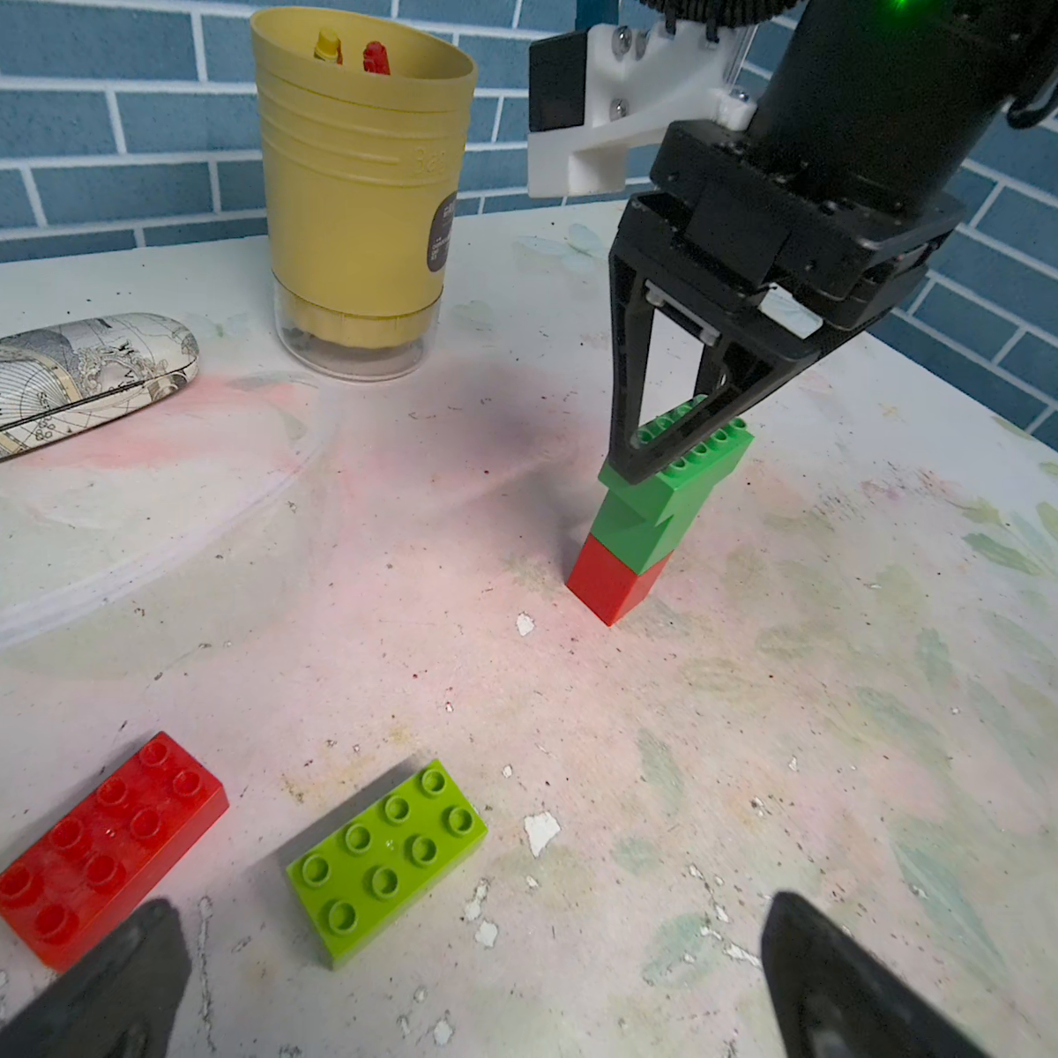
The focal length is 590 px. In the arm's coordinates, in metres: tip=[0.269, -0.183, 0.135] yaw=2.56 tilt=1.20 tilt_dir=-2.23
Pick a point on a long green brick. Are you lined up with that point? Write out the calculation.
Long green brick: pixel (361, 875)
Spot straight below the gripper: (395, 1017)
Error right in the picture ≈ -0.015 m
Error up in the picture ≈ 0.034 m
Picture right, in the arm's axes = (cos(yaw), sin(yaw)) = (cos(2.56), sin(2.56)) = (-0.836, 0.549)
Picture up, in the arm's axes = (-sin(yaw), cos(yaw)) = (-0.549, -0.836)
Move = error right × picture right + error up × picture up = -0.015 × (-0.836, 0.549) + 0.034 × (-0.549, -0.836) = (-0.006, -0.037) m
Target = tip + move = (0.269, -0.183) + (-0.006, -0.037) = (0.263, -0.220) m
Distance to move = √((-0.006)² + (-0.037)²) = 0.037 m
Lined up (within 0.02 m)? 0.037 ≥ 0.02, so no
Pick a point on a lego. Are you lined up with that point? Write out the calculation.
Lego: pixel (73, 887)
Spot straight below the gripper: (395, 1017)
Error right in the picture ≈ -0.104 m
Error up in the picture ≈ 0.027 m
Picture right, in the arm's axes = (cos(yaw), sin(yaw)) = (cos(2.56), sin(2.56)) = (-0.836, 0.549)
Picture up, in the arm's axes = (-sin(yaw), cos(yaw)) = (-0.549, -0.836)
Move = error right × picture right + error up × picture up = -0.104 × (-0.836, 0.549) + 0.027 × (-0.549, -0.836) = (0.072, -0.080) m
Target = tip + move = (0.269, -0.183) + (0.072, -0.080) = (0.341, -0.263) m
Distance to move = √(0.072² + (-0.080)²) = 0.108 m
Lined up (within 0.02 m)? 0.108 ≥ 0.02, so no
